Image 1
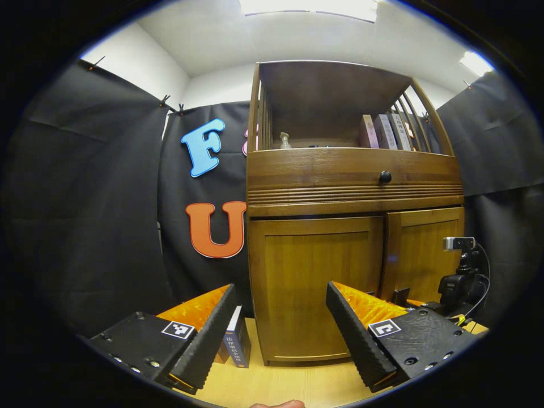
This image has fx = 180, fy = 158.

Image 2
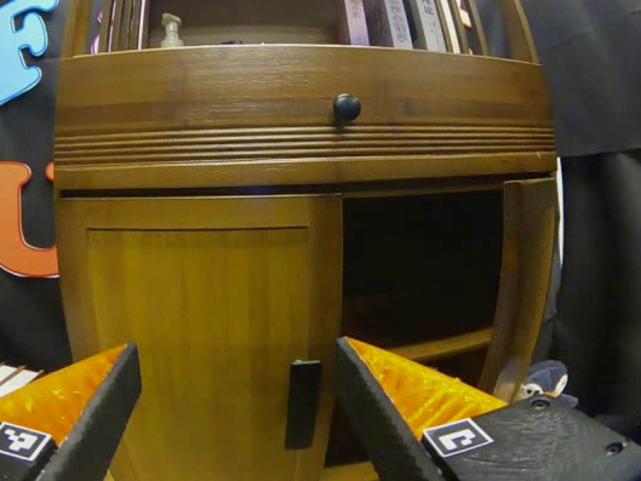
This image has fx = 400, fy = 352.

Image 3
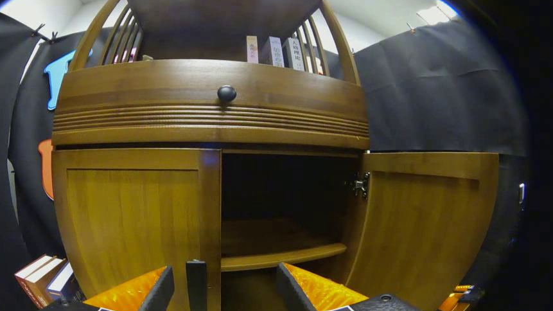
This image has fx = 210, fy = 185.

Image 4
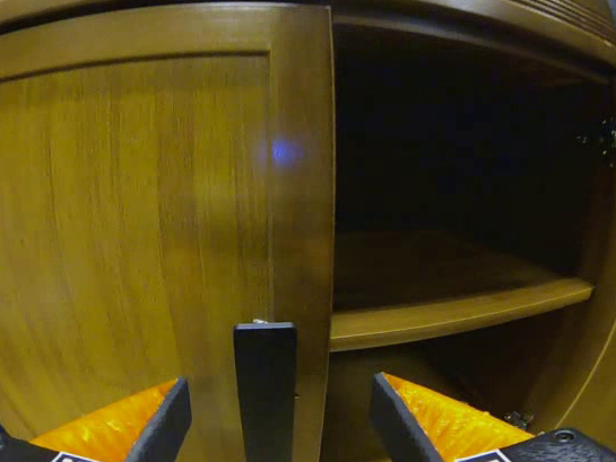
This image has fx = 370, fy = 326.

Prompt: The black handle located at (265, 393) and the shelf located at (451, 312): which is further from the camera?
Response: the shelf

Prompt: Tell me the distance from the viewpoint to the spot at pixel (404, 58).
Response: approx. 23.3 centimetres

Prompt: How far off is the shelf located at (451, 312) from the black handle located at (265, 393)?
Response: approx. 13.5 centimetres

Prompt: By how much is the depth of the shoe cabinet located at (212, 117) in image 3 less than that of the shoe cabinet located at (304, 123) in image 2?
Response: 6.3 centimetres

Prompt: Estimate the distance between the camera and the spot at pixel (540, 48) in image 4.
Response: approx. 18.0 centimetres

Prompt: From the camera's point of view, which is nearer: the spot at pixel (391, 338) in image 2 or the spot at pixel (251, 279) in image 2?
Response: the spot at pixel (251, 279) in image 2

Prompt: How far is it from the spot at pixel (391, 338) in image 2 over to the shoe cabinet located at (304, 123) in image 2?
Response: approx. 30.2 centimetres

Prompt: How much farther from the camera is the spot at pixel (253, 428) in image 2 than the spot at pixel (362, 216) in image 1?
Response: 8.1 centimetres

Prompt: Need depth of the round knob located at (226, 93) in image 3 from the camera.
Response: approx. 26.8 centimetres

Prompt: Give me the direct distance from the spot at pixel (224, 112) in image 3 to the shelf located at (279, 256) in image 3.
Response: approx. 28.3 centimetres

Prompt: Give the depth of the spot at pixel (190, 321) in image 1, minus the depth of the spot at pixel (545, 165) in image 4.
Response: -22.7 centimetres

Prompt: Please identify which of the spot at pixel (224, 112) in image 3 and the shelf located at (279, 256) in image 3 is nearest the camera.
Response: the spot at pixel (224, 112) in image 3

